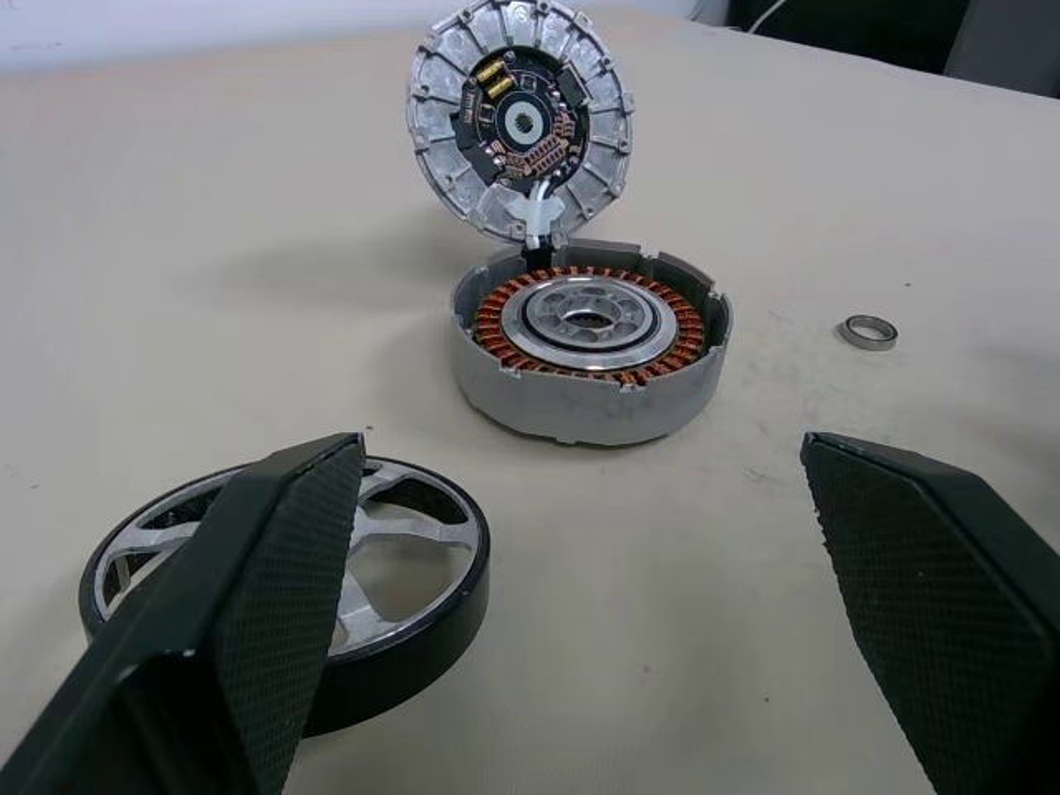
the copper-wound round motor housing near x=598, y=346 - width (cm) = 8.8
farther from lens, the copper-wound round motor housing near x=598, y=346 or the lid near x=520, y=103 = lid
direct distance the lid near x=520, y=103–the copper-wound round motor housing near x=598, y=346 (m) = 0.106
